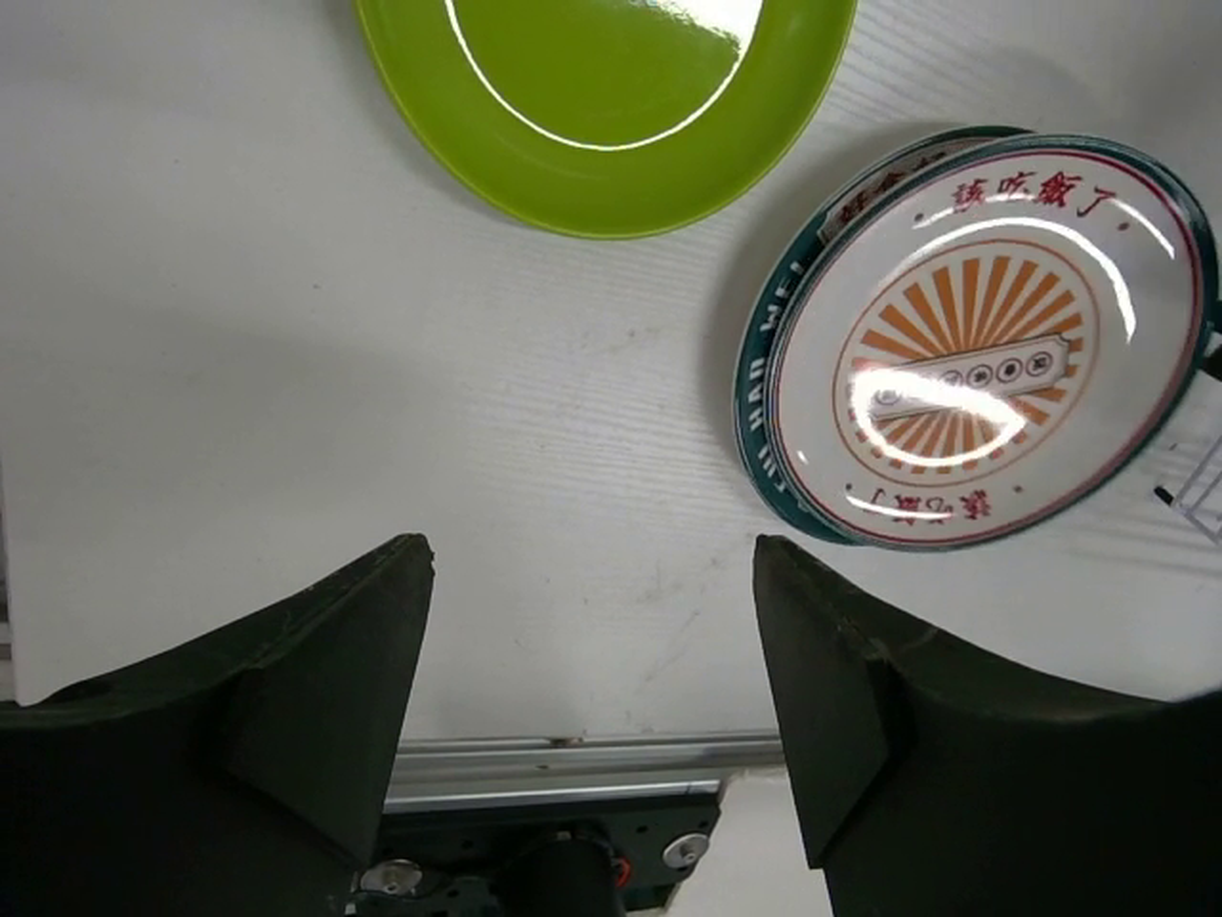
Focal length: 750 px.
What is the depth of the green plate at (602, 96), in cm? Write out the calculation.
Actual size ≈ 12.7 cm
Edge pixels: (407, 118), (808, 118)
Apparent size = 808 - 407 = 401 px
Depth = focal length · actual size / apparent size = 750 · 12.7 / 401 = 23.8 cm
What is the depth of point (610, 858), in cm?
42.5
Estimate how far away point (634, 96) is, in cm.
23.6
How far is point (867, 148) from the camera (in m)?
0.27
